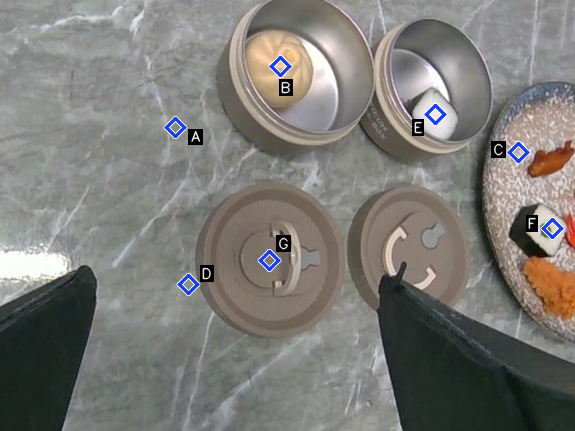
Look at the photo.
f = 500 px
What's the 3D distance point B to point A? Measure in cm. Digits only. 8.9
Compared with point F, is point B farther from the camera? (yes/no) No.
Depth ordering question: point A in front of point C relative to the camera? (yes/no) Yes.
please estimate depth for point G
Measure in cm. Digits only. 37.0
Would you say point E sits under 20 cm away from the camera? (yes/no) No.
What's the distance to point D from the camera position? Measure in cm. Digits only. 35.7
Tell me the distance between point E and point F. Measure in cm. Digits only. 16.5
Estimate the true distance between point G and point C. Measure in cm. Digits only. 29.8
